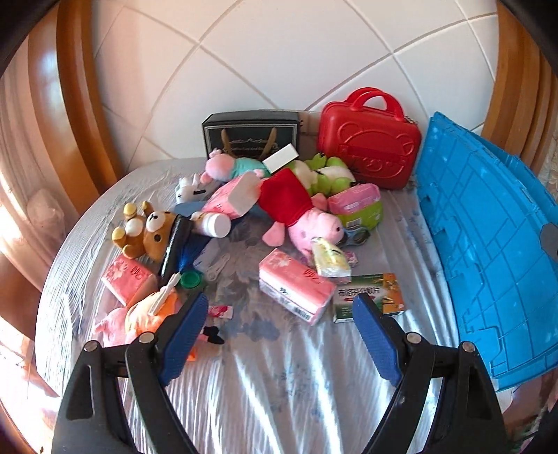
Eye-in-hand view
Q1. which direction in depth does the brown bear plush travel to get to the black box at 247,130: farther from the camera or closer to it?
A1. farther

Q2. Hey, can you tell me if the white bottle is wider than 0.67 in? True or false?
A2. true

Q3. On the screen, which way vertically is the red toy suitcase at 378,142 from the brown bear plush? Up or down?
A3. up

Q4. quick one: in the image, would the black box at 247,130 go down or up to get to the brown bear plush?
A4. down

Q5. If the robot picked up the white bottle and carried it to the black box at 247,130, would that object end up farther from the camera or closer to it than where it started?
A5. farther

